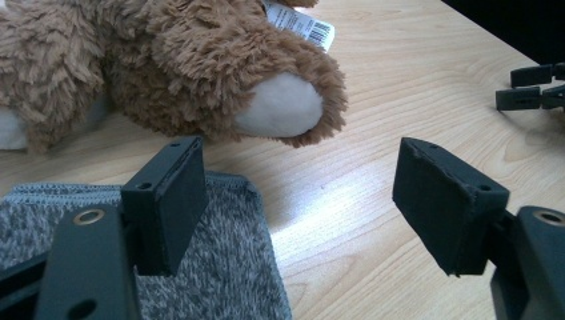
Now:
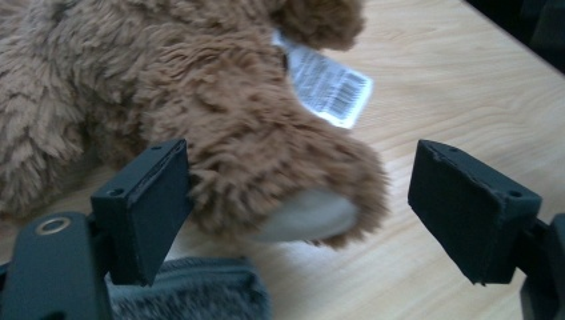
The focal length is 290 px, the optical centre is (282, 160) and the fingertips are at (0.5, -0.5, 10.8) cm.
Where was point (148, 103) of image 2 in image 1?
[159, 30]
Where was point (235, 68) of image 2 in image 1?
[224, 1]
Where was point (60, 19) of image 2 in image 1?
out of view
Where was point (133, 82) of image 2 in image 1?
[145, 18]
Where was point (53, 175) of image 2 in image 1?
[81, 100]
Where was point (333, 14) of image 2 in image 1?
out of view
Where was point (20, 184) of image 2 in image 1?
[57, 102]
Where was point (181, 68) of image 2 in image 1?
[184, 2]
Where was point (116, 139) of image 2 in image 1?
[130, 72]
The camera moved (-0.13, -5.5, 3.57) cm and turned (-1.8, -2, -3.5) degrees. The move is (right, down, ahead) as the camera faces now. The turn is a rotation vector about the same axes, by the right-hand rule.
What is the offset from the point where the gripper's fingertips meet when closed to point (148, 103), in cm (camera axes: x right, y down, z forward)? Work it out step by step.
Same point in image 1: (159, 30)
Lens distortion: small
Without the rotation = (159, 30) rotated by (1.8, 2, 3.5) degrees = (177, 14)
Disparity in y = 14 - 103 = -89 px
Pixels from centre = 14 - 160 = -146 px
Depth = (focal length × move down - pixels from centre × move ahead) / disparity = (290 × (-5.5) - (-146) × 3.57) / (-89) = (-1595 - (-521.22)) / (-89) = -1073.78 / (-89) = 12.1 cm
Right of the camera = (x - centre x) × depth / focal length = (148 - 282) × 12.1 / 290 = -5.6 cm
Down from the camera = (y - centre y) × depth / focal length = (103 - 160) × 12.1 / 290 = -2.4 cm
Offset = (right, down, depth) - fingertips = (-5.6, -2.4, 12.1) - (0.5, -0.5, 10.8) = (-6.1, -1.9, 1.3) cm
Between the fingers? no
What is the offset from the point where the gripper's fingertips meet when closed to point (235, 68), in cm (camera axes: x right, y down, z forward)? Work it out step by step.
Same point in image 1: (224, 1)
Lens distortion: small
Without the rotation = (224, 1) rotated by (1.8, 2, 3.5) degrees = (244, -13)
Disparity in y = -13 - 68 = -81 px
Pixels from centre = -13 - 160 = -173 px
Depth = (focal length × move down - pixels from centre × move ahead) / disparity = (290 × (-5.5) - (-173) × 3.57) / (-81) = (-1595 - (-617.61)) / (-81) = -977.39 / (-81) = 12.1 cm
Right of the camera = (x - centre x) × depth / focal length = (235 - 282) × 12.1 / 290 = -2.0 cm
Down from the camera = (y - centre y) × depth / focal length = (68 - 160) × 12.1 / 290 = -3.8 cm
Offset = (right, down, depth) - fingertips = (-2.0, -3.8, 12.1) - (0.5, -0.5, 10.8) = (-2.5, -3.3, 1.3) cm
Between the fingers? no
